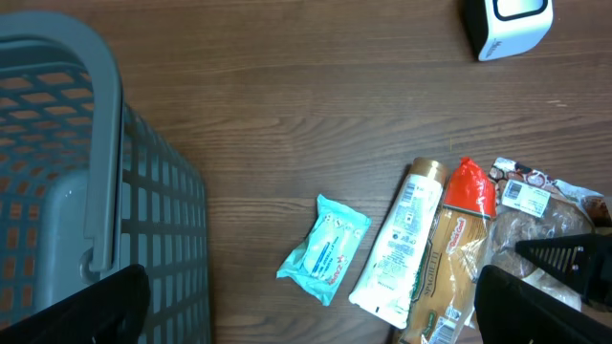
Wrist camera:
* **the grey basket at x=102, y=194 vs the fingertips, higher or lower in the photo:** higher
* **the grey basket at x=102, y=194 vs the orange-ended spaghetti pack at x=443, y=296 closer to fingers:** grey basket
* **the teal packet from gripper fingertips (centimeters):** 31.7
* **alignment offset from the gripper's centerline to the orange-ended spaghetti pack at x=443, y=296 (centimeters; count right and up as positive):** [16.0, -21.8]
